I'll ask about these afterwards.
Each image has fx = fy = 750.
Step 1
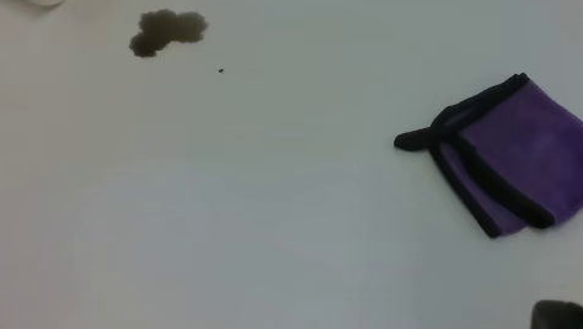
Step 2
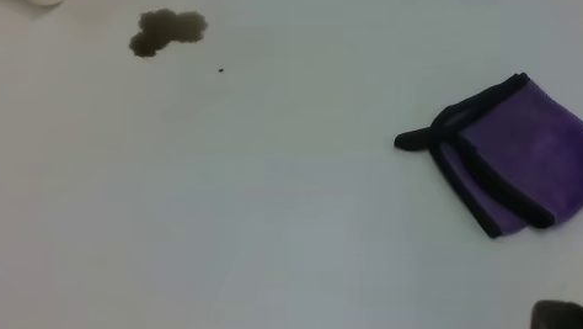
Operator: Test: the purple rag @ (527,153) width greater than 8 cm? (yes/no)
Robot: yes
